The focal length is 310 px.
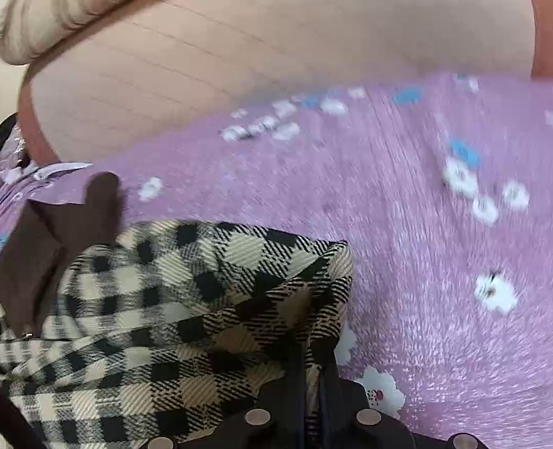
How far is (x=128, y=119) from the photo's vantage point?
0.312m

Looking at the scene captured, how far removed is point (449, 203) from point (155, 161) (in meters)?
0.194

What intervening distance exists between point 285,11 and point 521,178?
0.774 feet

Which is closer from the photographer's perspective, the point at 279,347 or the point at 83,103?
the point at 279,347

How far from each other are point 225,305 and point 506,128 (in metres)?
0.177

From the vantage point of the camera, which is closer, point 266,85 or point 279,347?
point 279,347

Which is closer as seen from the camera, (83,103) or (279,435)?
(279,435)

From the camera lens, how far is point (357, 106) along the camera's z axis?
0.189 metres

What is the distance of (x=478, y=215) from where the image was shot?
11.1cm

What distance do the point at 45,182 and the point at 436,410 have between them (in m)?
0.425

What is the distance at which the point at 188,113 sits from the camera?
306mm

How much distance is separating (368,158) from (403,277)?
70mm

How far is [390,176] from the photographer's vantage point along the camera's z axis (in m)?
0.139

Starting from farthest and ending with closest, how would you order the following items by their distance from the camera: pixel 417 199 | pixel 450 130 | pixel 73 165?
pixel 73 165 → pixel 450 130 → pixel 417 199

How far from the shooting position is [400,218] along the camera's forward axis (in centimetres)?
12.3

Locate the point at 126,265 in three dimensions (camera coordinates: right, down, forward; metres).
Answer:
(-0.069, 0.016, 0.130)

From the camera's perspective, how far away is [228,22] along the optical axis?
0.246 meters

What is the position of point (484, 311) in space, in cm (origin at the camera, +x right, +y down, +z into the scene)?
(7.2, 2.8, 8.8)

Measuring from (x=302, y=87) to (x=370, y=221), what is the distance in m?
0.205

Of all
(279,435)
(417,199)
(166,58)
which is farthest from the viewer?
(166,58)

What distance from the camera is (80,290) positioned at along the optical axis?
0.130m

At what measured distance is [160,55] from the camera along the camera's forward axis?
26.6cm

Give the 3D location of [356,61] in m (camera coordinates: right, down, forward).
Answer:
(0.070, -0.156, 0.259)
